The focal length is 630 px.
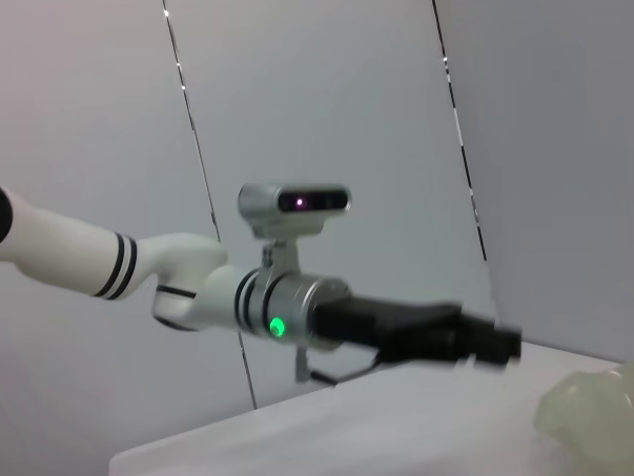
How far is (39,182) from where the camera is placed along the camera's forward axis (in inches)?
33.19

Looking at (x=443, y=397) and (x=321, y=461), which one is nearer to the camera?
(x=321, y=461)

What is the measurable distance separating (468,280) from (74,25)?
0.677 metres

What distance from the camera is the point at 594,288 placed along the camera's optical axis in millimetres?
781

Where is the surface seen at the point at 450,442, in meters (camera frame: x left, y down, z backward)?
(-0.133, 0.205, -0.640)

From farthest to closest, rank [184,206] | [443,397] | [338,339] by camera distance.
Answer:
[184,206]
[443,397]
[338,339]

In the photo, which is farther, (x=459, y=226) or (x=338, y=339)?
(x=459, y=226)

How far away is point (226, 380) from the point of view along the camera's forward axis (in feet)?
2.965

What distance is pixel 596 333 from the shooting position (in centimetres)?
79.4

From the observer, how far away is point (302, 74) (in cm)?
93.9

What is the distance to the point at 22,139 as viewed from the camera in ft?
2.750

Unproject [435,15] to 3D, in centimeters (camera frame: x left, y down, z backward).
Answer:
(-18.5, -34.7, -99.2)

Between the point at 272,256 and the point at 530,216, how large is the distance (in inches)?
18.36

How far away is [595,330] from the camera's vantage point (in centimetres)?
79.5

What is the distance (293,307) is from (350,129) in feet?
1.654

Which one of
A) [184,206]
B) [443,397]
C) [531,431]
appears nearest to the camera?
[531,431]

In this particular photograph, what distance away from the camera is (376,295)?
96.5 cm

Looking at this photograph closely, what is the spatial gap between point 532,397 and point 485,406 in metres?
0.053

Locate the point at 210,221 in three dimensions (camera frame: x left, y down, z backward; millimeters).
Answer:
(150, -24, -900)

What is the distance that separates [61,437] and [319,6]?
69.8 cm

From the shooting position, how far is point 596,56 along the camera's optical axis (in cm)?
70.1

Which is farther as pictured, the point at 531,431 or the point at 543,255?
the point at 543,255

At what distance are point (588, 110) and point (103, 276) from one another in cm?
55.3
